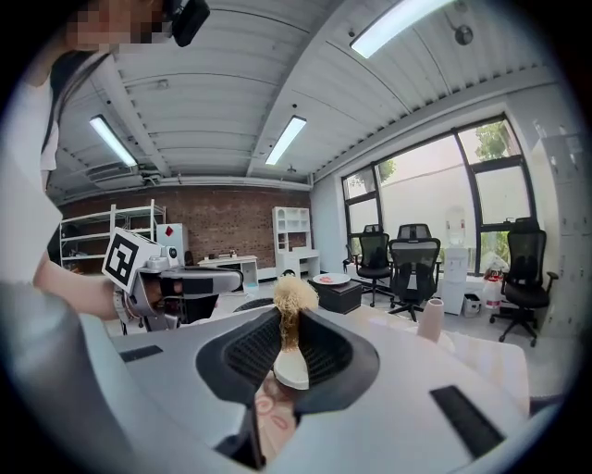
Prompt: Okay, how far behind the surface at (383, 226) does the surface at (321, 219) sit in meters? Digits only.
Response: 1.18

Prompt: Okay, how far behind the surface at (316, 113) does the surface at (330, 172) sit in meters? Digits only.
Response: 1.55

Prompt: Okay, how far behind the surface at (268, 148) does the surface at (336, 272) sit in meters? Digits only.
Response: 0.92

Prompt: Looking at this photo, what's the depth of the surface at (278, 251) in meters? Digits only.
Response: 3.42

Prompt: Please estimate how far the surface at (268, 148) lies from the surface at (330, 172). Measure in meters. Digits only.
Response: 1.60

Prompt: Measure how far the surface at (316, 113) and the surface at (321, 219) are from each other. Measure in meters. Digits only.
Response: 2.47

